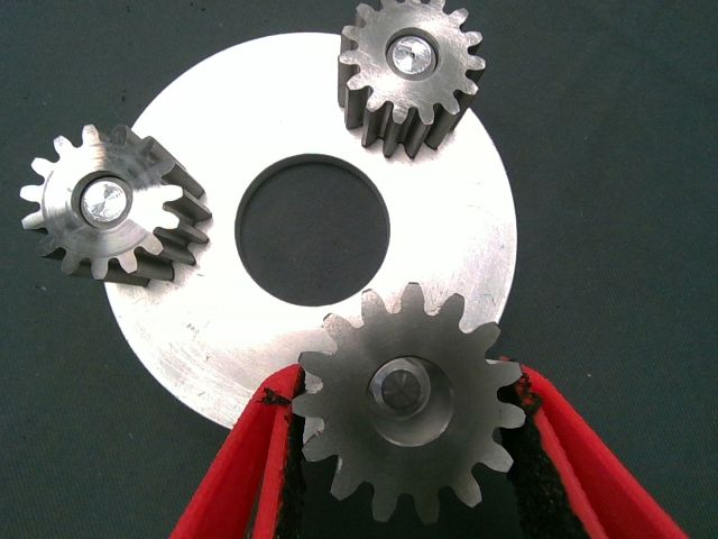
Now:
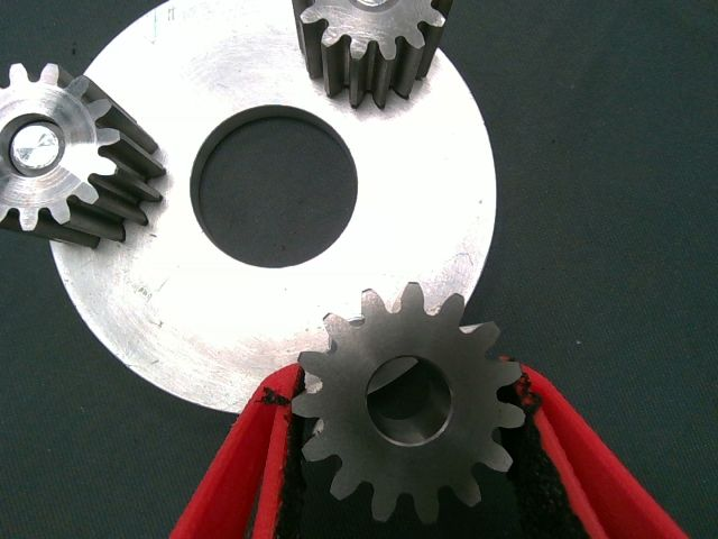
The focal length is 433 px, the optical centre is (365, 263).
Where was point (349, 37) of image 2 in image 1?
[391, 103]
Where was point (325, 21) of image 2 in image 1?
[370, 88]
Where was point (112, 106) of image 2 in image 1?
[175, 163]
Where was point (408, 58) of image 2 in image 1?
[442, 119]
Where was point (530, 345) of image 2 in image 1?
hidden
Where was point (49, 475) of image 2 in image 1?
[100, 497]
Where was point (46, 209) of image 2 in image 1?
[115, 259]
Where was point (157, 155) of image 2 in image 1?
[204, 199]
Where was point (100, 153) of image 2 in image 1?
[164, 208]
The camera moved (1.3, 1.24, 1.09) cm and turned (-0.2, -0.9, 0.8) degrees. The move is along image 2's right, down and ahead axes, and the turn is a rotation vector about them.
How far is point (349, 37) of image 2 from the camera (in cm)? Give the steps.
Same point in image 1: (391, 103)
Lens distortion: small
Corrected for the turn = (391, 103) rotated by (0.2, 0.9, -0.8) degrees = (396, 101)
Disparity in y = 101 - 37 = 64 px
Pixels from centre = 101 - 263 = -162 px
Depth = (focal length × move down - pixels from centre × move ahead) / disparity = (433 × 1.24 - (-162) × 1.09) / 64 = (536.92 - (-176.58)) / 64 = 713.5 / 64 = 11.1 cm
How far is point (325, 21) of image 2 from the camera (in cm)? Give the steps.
Same point in image 1: (370, 88)
Lens distortion: small
Corrected for the turn = (370, 88) rotated by (0.2, 0.9, -0.8) degrees = (374, 86)
Disparity in y = 86 - 21 = 65 px
Pixels from centre = 86 - 263 = -177 px
Depth = (focal length × move down - pixels from centre × move ahead) / disparity = (433 × 1.24 - (-177) × 1.09) / 65 = (536.92 - (-192.93)) / 65 = 729.85 / 65 = 11.2 cm
